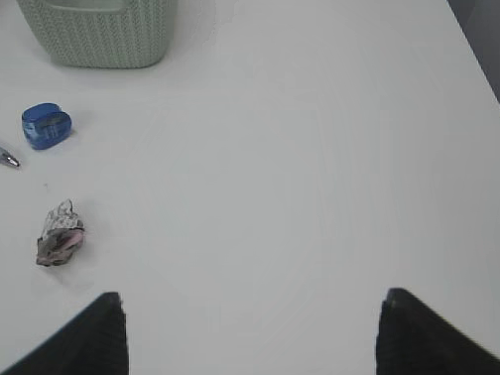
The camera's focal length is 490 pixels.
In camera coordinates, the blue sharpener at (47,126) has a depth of 43.0 cm.
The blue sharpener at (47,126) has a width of 4.0 cm.
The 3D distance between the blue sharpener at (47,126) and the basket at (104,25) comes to 11.4 cm.
